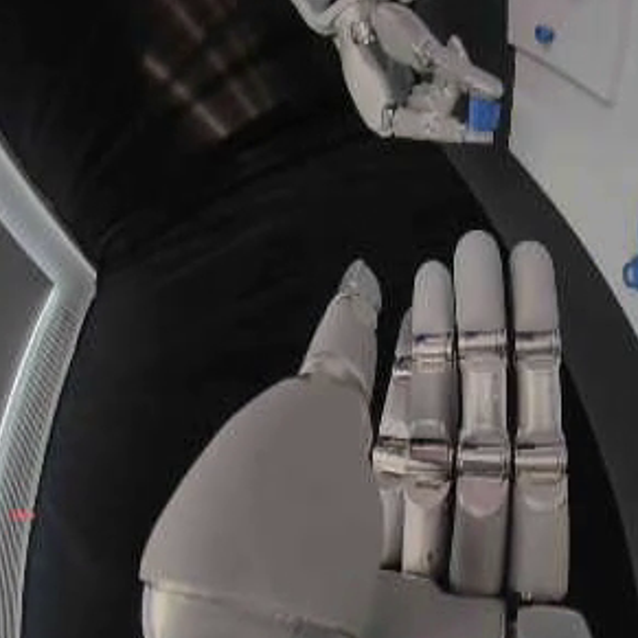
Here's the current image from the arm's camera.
Please determine whether the spot at (553, 108) is closer to the camera than the spot at (115, 303). -> Yes.
How far apart, point to point, are the spot at (150, 207) and the spot at (553, 108)? -> 1.69 metres.
Need depth of the spot at (150, 207) from the camera. -> 1.46 metres.
The spot at (185, 305) — depth? -> 1.06 metres.
Check whether the distance from the camera to the spot at (275, 145) is below 0.61 metres. -> No.
Please give distance of the spot at (139, 235) from the spot at (185, 128). -> 0.54 metres.
